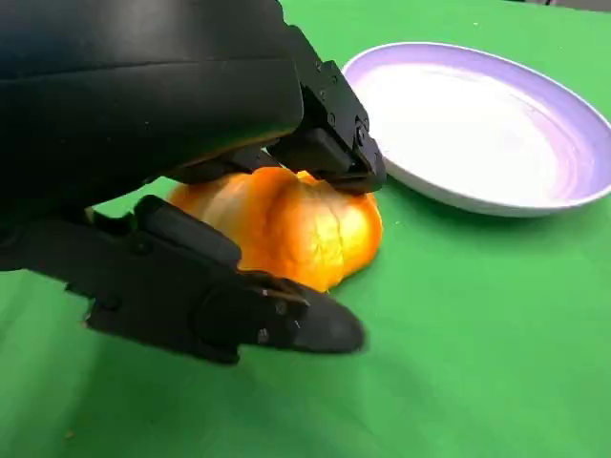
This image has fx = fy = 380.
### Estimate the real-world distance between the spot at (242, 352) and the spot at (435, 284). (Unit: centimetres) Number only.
9.8

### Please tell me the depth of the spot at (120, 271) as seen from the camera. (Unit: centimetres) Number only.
7.7

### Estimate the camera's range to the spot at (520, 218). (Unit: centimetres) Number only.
22.2

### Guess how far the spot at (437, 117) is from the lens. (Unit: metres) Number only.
0.277

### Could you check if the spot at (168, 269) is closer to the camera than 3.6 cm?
No

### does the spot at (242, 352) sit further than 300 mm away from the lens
No

